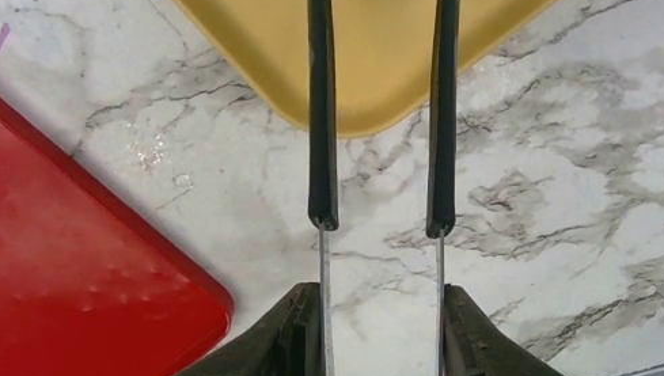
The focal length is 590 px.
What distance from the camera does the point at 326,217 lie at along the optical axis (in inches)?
5.57

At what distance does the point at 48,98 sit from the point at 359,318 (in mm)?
154

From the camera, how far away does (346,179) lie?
244 millimetres

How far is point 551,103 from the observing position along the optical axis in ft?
0.758

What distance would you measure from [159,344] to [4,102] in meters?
0.117

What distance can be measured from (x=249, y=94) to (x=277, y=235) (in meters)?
0.061

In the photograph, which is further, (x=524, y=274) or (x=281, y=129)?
(x=524, y=274)

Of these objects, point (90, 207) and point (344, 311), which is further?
point (344, 311)

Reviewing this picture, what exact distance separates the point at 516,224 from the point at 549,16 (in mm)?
89

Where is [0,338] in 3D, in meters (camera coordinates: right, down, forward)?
(-0.142, 0.066, 0.269)

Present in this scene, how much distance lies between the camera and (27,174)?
238 mm

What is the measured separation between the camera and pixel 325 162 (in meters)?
0.139

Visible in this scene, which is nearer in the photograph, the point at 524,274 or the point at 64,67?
the point at 64,67

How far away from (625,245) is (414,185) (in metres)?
0.106

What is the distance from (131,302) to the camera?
0.861 ft

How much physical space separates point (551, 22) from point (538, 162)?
5.7cm

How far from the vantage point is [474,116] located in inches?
9.18

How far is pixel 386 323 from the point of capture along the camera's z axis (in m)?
0.274

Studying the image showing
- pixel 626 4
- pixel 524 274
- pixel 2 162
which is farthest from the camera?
pixel 524 274

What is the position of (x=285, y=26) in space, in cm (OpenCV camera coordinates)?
(-1.5, -5.7, 21.6)

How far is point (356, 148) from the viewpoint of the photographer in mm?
238

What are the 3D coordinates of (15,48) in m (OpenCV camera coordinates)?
(-0.109, -0.048, 0.221)

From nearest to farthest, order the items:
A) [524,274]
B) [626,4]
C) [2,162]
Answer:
[626,4] → [2,162] → [524,274]
